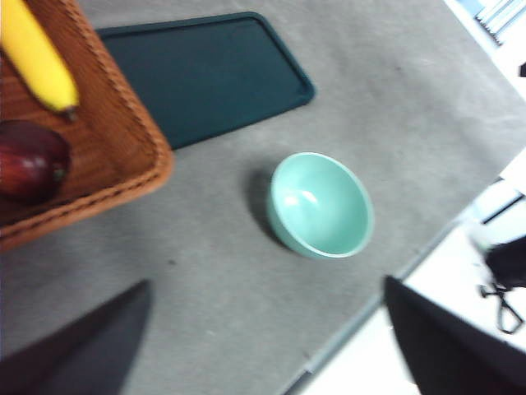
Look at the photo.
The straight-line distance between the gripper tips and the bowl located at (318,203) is 34 centimeters.
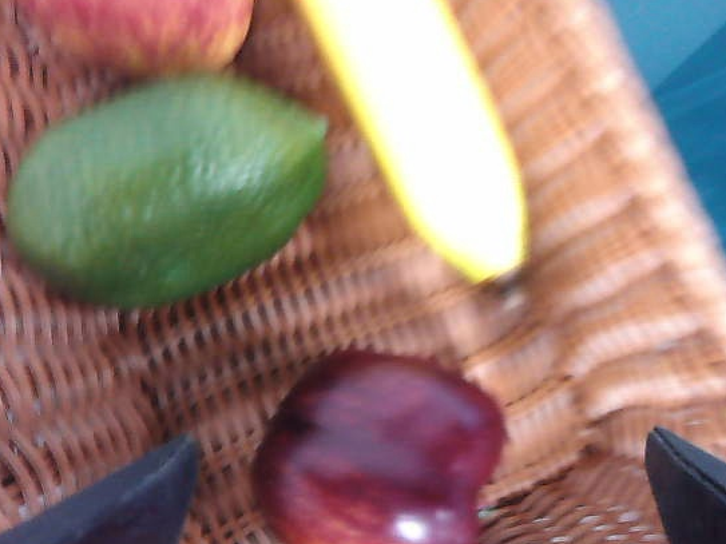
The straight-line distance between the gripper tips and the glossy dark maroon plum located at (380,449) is 3 centimeters.
